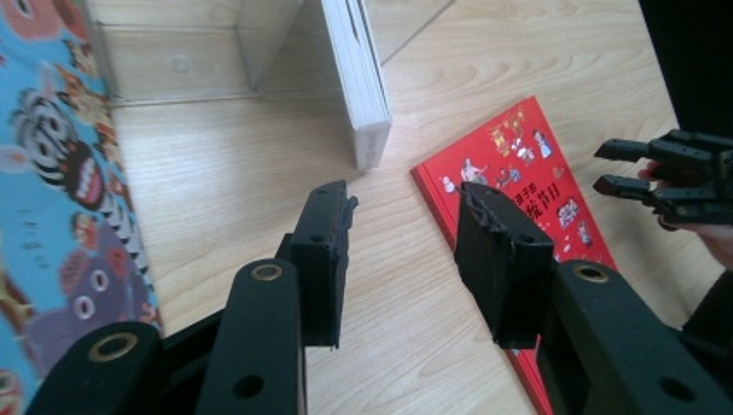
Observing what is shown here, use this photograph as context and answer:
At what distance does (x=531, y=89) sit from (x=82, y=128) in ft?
1.272

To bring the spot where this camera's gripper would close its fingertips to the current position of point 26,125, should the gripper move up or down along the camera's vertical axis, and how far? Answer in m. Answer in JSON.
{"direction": "up", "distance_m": 0.032}

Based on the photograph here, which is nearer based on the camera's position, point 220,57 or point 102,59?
point 102,59

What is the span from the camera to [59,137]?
153mm

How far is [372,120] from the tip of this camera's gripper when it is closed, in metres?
0.050

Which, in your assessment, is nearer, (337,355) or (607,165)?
(337,355)

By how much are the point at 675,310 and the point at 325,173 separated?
0.475 meters

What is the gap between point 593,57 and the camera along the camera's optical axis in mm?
462

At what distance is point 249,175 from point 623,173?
44.2 centimetres

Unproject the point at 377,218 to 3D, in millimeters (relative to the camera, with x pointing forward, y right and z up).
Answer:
(279, 8, -8)

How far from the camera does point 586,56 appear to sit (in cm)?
45.5

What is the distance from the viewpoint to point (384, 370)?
0.263 m

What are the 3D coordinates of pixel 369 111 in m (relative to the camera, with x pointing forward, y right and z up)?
(0.146, 0.001, 0.037)

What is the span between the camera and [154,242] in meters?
0.209

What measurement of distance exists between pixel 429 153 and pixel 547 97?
0.184 metres

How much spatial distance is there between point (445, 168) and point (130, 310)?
9.09 inches

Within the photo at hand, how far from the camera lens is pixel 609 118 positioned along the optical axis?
0.458 meters

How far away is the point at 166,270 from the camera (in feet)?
0.688

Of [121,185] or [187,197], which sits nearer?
[121,185]

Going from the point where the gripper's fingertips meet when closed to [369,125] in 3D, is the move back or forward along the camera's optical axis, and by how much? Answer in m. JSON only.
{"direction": "forward", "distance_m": 0.034}

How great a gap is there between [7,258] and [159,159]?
0.111 metres

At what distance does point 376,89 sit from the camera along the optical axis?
147 mm

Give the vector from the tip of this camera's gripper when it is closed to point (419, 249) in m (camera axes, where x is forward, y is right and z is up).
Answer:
(0.181, 0.031, -0.031)

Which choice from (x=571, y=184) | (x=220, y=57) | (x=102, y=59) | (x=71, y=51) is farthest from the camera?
(x=571, y=184)

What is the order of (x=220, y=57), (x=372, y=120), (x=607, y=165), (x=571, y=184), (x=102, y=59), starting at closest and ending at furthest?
(x=372, y=120), (x=102, y=59), (x=220, y=57), (x=571, y=184), (x=607, y=165)

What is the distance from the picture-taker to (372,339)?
262mm

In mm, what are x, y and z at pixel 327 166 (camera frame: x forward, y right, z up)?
(266, -28, 29)
